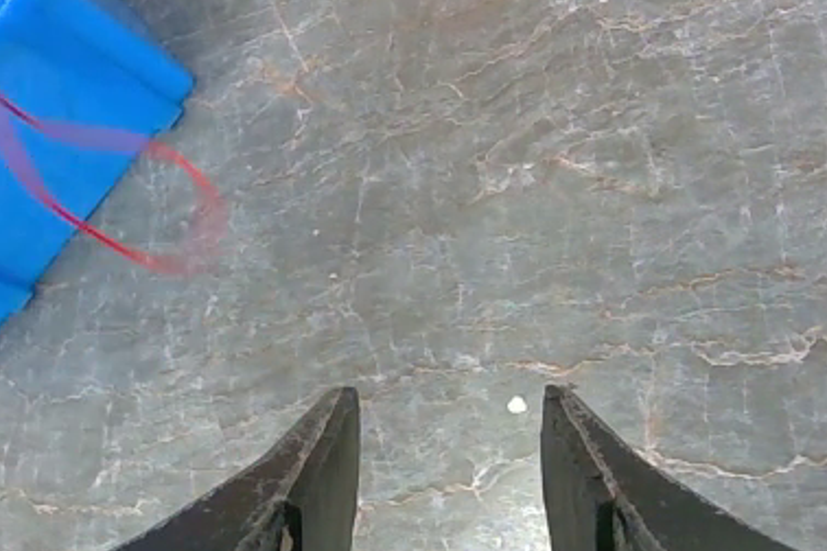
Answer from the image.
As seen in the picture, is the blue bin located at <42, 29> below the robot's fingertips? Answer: no
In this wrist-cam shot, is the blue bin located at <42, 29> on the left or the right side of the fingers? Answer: left
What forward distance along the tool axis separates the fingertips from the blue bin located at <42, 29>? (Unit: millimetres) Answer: 273 mm
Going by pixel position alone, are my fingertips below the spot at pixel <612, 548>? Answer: no
